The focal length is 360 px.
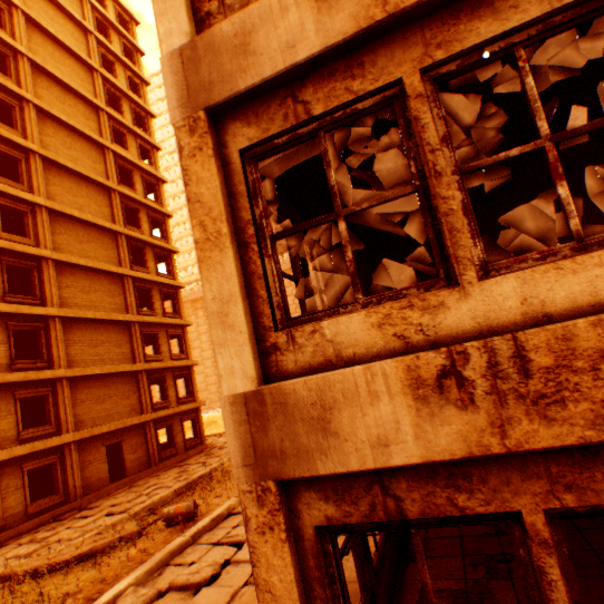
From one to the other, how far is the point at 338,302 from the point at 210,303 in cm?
326

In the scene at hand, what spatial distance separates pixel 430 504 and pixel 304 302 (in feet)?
8.94

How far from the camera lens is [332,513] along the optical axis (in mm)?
2467

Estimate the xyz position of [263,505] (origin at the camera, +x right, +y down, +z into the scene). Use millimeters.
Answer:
(-277, 1488, 2533)

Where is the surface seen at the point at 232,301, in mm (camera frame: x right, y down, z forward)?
(-538, 4, 2809)

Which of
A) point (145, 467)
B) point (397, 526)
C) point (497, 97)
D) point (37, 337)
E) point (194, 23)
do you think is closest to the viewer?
point (397, 526)

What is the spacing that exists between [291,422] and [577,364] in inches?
71.4

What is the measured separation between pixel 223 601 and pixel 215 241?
6200 mm

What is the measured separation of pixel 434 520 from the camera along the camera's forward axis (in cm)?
228

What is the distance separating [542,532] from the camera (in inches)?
79.2

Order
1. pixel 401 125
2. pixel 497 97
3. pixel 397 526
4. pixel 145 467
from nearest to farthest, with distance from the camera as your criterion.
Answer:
pixel 397 526, pixel 401 125, pixel 497 97, pixel 145 467

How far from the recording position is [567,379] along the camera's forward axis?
77.1 inches

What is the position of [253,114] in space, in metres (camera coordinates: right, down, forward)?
(-0.39, -1.54, 3.06)

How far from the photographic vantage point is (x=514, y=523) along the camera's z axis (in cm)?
211

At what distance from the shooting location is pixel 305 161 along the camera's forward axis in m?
4.57

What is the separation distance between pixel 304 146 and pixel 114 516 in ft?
52.4

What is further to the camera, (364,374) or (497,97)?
(497,97)

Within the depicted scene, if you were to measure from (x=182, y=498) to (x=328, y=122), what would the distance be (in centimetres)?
1647

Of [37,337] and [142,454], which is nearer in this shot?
[37,337]

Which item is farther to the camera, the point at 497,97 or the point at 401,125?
the point at 497,97

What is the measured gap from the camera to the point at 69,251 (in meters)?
20.5

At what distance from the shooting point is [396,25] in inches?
104

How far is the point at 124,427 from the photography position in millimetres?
20353
